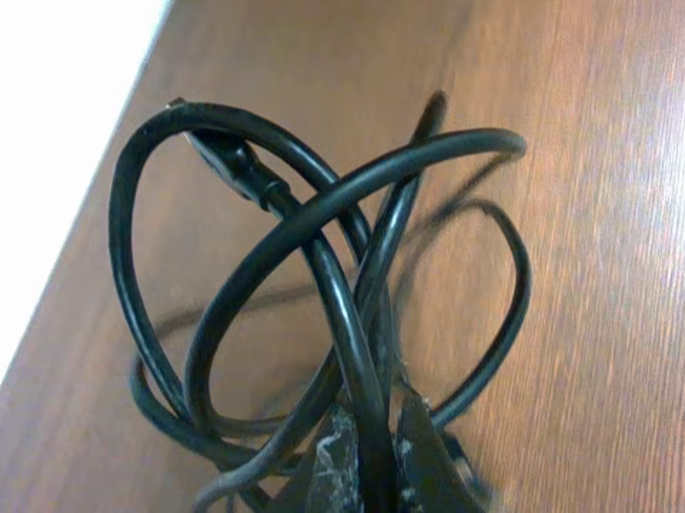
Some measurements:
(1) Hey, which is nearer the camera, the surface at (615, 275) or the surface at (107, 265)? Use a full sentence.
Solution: Checking the surface at (615, 275) against the surface at (107, 265), the one with less depth is the surface at (615, 275).
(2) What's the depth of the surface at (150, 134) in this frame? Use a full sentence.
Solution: From where the picture was taken, the surface at (150, 134) is about 109 mm away.
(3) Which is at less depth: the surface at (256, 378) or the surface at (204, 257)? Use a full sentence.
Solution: The surface at (256, 378) and the surface at (204, 257) differ in depth, and the closer of them is the surface at (256, 378).
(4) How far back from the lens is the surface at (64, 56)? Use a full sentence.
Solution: The range from the camera to the surface at (64, 56) is 534 mm.
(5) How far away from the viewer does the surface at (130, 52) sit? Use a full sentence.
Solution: The scene depth at the surface at (130, 52) is 597 mm.
